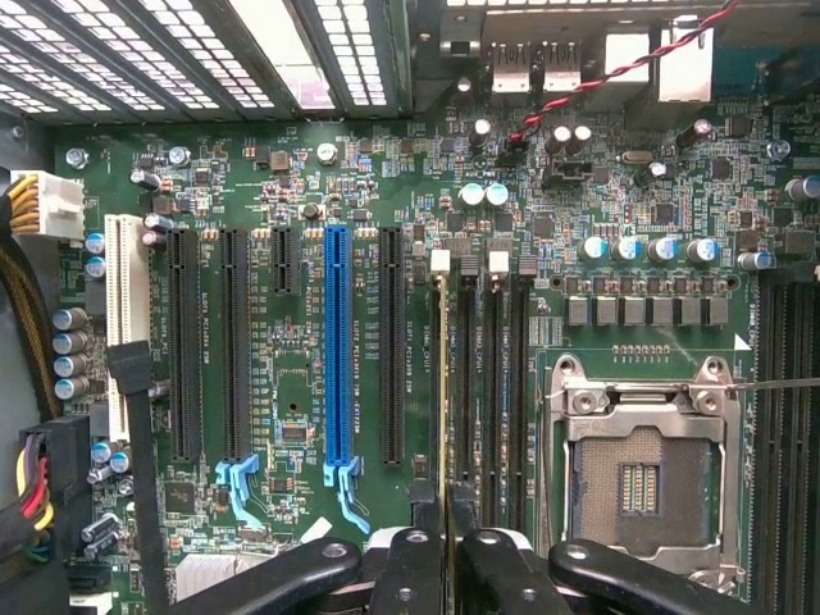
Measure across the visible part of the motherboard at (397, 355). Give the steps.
Actual size: about 26.4 cm
Endpoints: (87, 364), (758, 346)
Size in the image = sqrt((758 - 87)^2 + (364 - 346)^2) = 671 px
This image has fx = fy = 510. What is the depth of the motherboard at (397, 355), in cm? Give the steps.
Distance from the camera = focal length * actual size / size in the image = 510 * 26.4 / 671 = 20.1 cm
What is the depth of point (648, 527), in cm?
19.2
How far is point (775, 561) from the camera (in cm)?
19.2
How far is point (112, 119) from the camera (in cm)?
19.3
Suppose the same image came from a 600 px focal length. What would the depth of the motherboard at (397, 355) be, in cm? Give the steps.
Distance from the camera = focal length * actual size / size in the image = 600 * 26.4 / 671 = 23.6 cm
